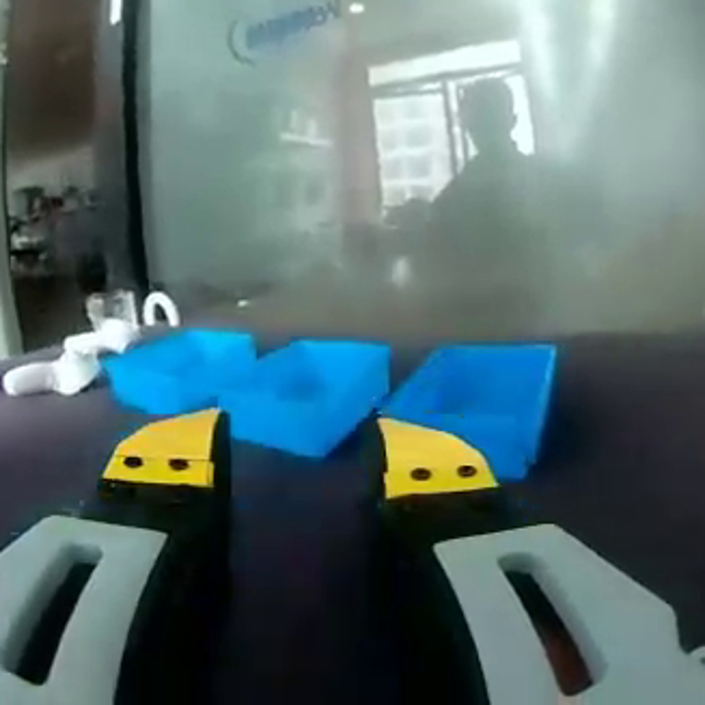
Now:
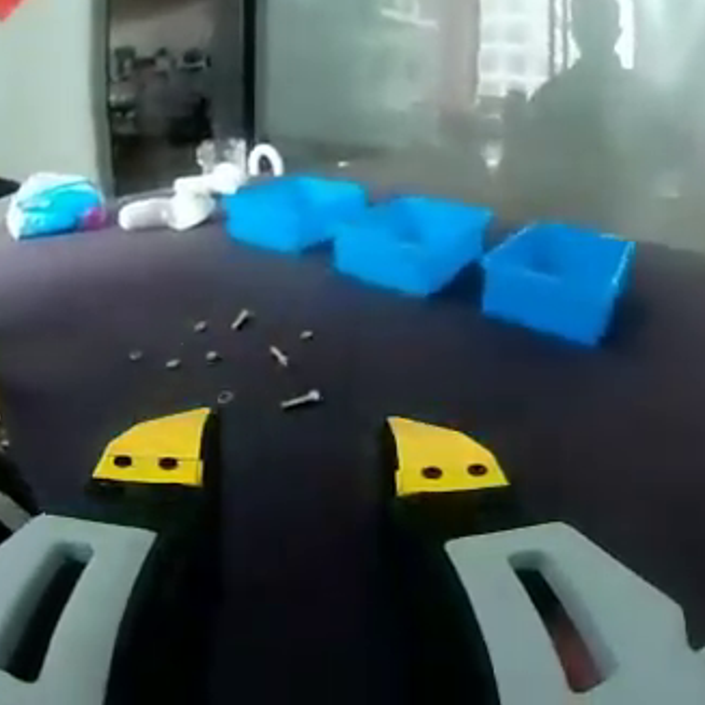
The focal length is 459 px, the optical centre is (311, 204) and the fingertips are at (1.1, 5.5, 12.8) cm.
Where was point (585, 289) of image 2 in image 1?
[507, 418]
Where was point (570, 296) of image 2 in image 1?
[491, 428]
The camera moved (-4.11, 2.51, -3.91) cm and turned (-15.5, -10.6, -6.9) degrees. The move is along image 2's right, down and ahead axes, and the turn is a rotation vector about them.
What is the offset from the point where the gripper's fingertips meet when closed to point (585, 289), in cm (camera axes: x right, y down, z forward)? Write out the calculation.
Same point in image 1: (507, 418)
Lens distortion: too large to triangulate
Estimated depth ~ 30.4 cm
Right of the camera ~ 21.1 cm
Down from the camera ~ 6.6 cm
From the fingertips = (right, down, depth) - fingertips = (21.1, 6.6, 30.4) - (1.1, 5.5, 12.8) = (20.0, 1.1, 17.6) cm
Between the fingers? no
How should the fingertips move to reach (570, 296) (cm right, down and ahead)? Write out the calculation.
Same point in image 1: (491, 428)
Lens distortion: too large to triangulate
Estimated depth ~ 31.3 cm
Right of the camera ~ 20.2 cm
Down from the camera ~ 7.2 cm
From the fingertips = (right, down, depth) - fingertips = (20.2, 7.2, 31.3) - (1.1, 5.5, 12.8) = (19.1, 1.7, 18.5) cm
Between the fingers? no
